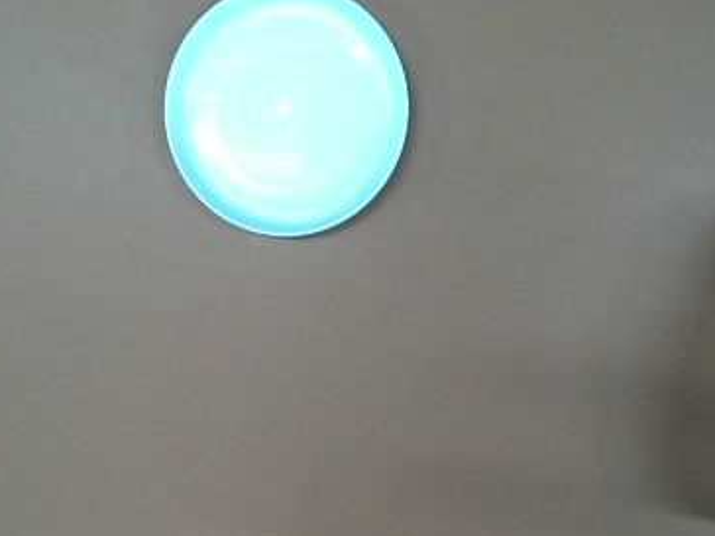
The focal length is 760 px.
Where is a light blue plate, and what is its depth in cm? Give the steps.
Position in the image: (287, 112)
Opposite edges: (165, 108), (407, 108)
Apparent span = 407 - 165 = 242 px
True span: about 18.4 cm
Depth = focal length * true span / apparent span = 760 * 18.4 / 242 = 57.8 cm
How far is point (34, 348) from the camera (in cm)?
63.6
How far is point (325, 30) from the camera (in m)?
0.569
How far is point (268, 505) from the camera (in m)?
0.647
